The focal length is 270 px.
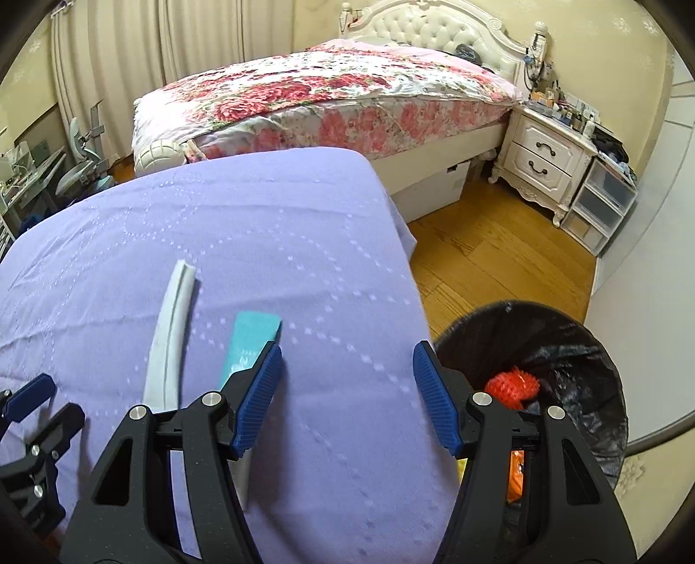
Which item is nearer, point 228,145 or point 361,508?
point 361,508

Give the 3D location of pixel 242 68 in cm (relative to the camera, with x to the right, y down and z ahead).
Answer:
(-51.8, -103.2, 92.0)

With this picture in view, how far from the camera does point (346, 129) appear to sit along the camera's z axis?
563 mm

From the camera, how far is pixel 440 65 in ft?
3.21

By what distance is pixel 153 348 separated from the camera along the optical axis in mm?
110

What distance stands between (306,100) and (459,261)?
2.741 feet

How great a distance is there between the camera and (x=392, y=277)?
151mm

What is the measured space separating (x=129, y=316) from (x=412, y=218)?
3.702ft

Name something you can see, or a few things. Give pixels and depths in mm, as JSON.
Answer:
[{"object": "white nightstand", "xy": [543, 160], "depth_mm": 1071}, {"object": "teal tube", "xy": [252, 343], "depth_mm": 121}, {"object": "white sachet", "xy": [170, 343], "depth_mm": 113}, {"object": "black-lined trash bin", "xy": [565, 347], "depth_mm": 222}]

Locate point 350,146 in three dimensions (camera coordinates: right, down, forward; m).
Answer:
(0.004, -0.331, 0.605)

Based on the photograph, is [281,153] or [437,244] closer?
[281,153]

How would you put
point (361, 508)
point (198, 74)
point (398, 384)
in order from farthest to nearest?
point (198, 74)
point (398, 384)
point (361, 508)

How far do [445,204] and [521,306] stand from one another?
112.1 centimetres

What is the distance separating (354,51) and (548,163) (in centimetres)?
148.1

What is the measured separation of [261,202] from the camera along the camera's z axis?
0.644 ft

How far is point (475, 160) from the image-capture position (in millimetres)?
1227

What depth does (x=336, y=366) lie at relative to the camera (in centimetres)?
11.8

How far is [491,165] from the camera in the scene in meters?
1.40
